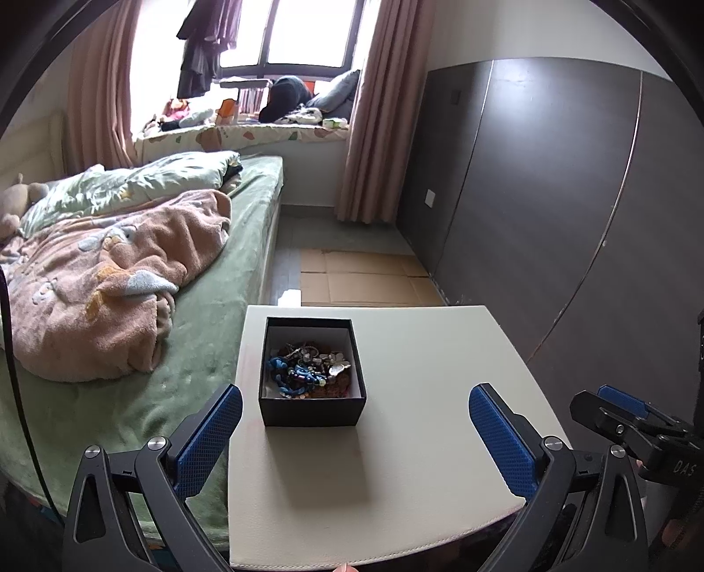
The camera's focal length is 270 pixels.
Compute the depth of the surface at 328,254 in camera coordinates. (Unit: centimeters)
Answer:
144.5 cm
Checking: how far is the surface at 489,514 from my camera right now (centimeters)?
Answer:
20.1 cm
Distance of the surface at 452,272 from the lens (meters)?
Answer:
1.199 m
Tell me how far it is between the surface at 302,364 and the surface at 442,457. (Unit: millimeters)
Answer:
194 mm
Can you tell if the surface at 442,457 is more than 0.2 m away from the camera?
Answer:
Yes
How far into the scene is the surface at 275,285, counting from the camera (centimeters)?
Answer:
117.4 cm
